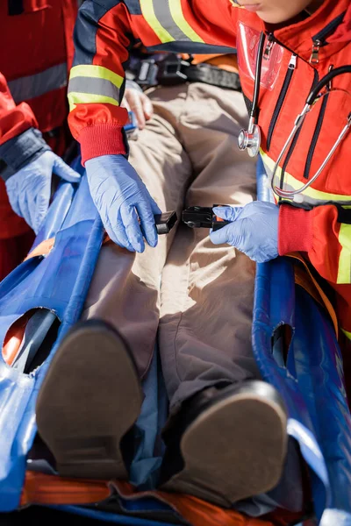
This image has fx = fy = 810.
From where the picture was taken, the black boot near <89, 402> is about 3.8 feet away.
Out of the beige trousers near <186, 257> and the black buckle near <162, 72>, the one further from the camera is the black buckle.
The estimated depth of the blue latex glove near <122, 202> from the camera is 4.9 feet.
